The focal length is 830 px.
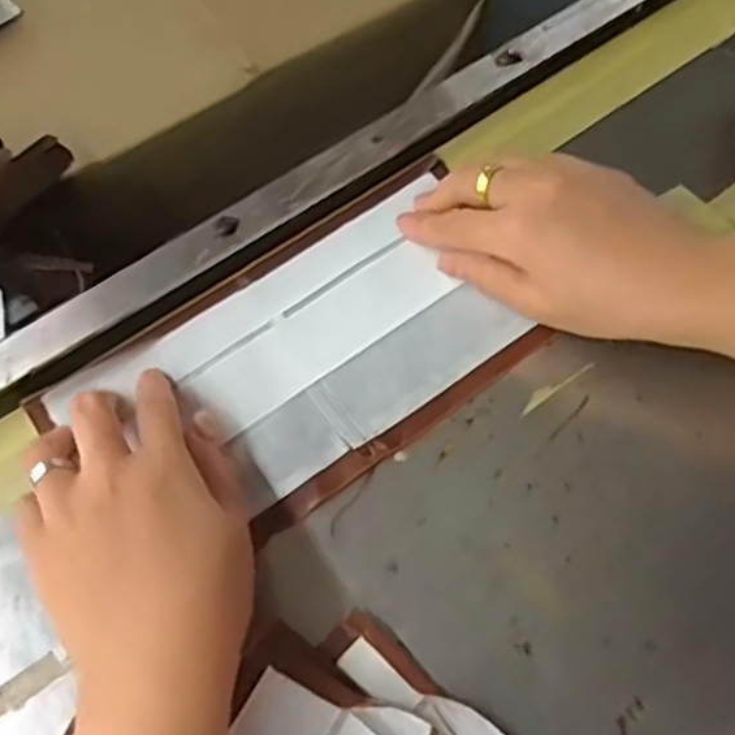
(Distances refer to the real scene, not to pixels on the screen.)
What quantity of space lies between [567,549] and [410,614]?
0.068 metres

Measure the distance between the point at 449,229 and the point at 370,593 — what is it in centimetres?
16.1

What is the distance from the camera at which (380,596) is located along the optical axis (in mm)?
328

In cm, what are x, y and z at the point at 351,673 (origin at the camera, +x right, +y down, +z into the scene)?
(-0.6, 11.4, 31.4)

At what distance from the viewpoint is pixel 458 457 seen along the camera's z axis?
1.153 feet

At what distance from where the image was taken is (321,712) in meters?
0.302

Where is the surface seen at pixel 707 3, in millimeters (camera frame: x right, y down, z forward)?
(191, -205, 461)

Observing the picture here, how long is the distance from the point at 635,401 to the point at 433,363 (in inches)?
3.47

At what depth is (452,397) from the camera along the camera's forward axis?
1.195ft

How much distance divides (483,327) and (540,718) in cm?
16.2

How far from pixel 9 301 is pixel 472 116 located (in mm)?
325

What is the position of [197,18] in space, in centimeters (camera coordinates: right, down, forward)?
(-14.3, -29.2, 68.2)

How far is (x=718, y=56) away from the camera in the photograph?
451 mm

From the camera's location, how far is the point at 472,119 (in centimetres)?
42.6

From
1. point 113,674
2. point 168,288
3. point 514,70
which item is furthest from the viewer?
point 514,70

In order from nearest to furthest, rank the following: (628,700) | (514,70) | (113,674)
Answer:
(113,674) → (628,700) → (514,70)

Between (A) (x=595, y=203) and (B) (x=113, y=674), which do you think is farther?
(A) (x=595, y=203)

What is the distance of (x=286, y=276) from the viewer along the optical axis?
15.47 inches

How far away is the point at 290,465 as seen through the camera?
0.352 m

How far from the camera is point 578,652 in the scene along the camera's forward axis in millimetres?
315

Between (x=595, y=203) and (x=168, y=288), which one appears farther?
(x=168, y=288)

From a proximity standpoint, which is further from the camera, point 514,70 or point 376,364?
point 514,70

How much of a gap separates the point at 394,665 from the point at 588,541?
0.091m
